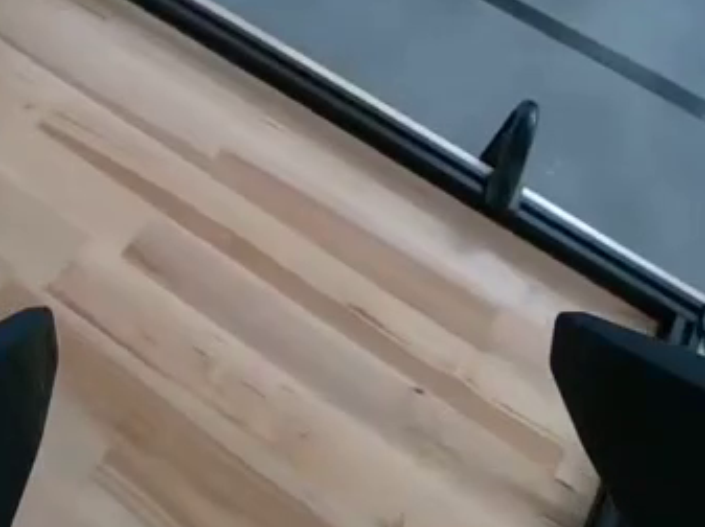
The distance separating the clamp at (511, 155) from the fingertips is 41.0 centimeters.
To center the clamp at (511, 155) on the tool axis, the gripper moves 16.7 centimeters to the right and 7.0 centimeters down.
